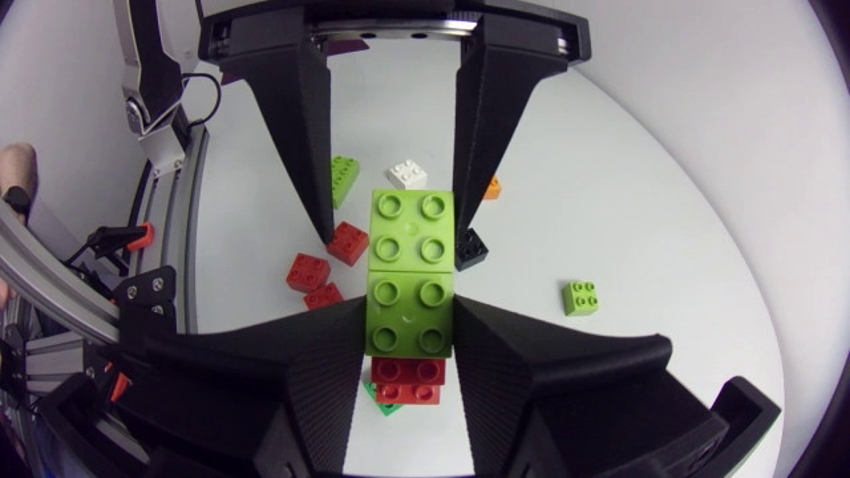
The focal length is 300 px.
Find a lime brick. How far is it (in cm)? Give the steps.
Location: (412, 227)
Opposite edges: (369, 231), (453, 231)
Apparent size = 453 - 369 = 84 px
True size ≈ 3.2 cm
Depth = focal length * true size / apparent size = 300 * 3.2 / 84 = 11.4 cm
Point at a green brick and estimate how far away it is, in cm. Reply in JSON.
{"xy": [579, 291], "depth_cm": 26.5}
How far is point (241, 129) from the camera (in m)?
0.41
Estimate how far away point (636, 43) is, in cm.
46.9
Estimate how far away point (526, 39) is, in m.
0.08
